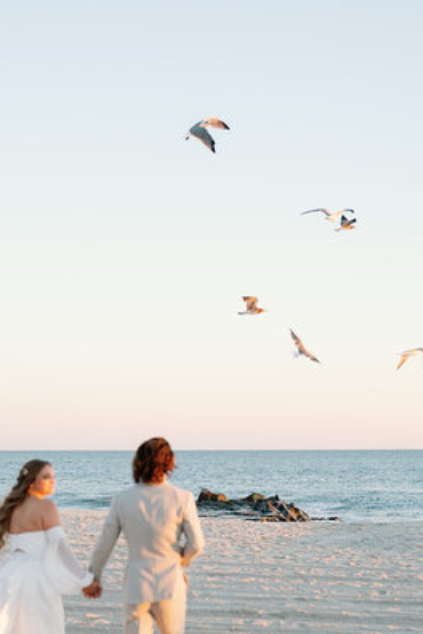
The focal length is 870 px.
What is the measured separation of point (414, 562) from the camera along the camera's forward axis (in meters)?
13.7

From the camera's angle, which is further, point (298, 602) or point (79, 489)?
point (79, 489)

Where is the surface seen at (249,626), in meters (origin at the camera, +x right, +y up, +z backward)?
(0.38, -3.07, -8.48)

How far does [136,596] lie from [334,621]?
424 cm

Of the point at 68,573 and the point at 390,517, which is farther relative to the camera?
the point at 390,517

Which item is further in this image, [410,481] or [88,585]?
[410,481]

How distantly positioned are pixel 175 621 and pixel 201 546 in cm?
48

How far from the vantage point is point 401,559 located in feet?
46.3

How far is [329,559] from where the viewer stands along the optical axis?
14.4m

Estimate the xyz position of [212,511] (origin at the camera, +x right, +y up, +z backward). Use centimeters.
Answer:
(3, -663, -2934)

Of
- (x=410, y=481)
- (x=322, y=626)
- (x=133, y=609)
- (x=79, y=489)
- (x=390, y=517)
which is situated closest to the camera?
(x=133, y=609)

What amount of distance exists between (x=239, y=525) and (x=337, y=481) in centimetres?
5038

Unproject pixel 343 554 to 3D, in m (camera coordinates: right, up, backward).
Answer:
(2.32, -4.19, -15.21)

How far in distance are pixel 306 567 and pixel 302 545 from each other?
391 centimetres

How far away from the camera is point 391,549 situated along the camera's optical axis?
15713 mm

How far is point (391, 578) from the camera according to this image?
11891mm

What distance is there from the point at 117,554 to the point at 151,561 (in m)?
9.78

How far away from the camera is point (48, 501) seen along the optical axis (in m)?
5.48

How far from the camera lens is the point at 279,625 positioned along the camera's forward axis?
8.57 m

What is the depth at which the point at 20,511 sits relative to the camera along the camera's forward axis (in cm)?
542

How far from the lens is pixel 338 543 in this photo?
1752cm

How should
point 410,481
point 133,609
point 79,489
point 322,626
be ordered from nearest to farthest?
point 133,609, point 322,626, point 79,489, point 410,481

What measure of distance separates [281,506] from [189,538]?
24319mm
